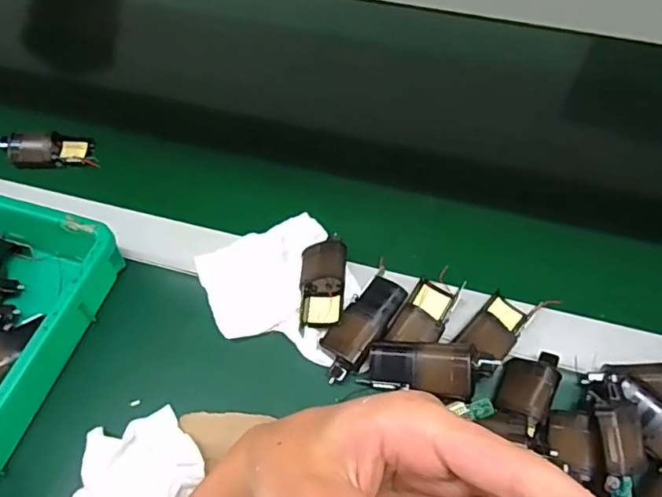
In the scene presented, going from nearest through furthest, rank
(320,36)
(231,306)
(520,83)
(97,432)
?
(97,432), (231,306), (520,83), (320,36)

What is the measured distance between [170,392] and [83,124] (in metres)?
0.687

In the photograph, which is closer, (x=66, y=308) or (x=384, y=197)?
(x=66, y=308)

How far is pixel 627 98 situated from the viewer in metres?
0.761

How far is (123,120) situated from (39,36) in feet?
1.707

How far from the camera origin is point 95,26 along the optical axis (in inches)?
52.83

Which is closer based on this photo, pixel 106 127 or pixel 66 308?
pixel 66 308

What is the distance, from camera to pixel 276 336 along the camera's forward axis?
0.448 meters

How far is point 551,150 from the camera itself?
2.718 feet

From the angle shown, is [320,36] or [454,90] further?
[320,36]

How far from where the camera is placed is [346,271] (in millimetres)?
482

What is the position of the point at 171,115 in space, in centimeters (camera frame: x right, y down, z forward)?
(-30.3, -25.2, 105.2)

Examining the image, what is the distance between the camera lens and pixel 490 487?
0.170 m

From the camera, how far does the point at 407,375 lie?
1.320ft

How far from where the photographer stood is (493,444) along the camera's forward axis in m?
0.174

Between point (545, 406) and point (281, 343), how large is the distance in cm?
20.3

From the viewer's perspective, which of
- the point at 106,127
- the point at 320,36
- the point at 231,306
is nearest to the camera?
the point at 231,306

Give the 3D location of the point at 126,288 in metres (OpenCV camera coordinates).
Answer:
(-0.177, 0.034, 0.478)

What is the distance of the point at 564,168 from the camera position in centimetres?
81.9

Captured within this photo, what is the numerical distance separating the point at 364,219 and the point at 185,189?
1.215ft

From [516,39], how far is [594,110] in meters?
0.154

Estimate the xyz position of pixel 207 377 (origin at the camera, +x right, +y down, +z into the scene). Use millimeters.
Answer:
(-97, 102, 435)
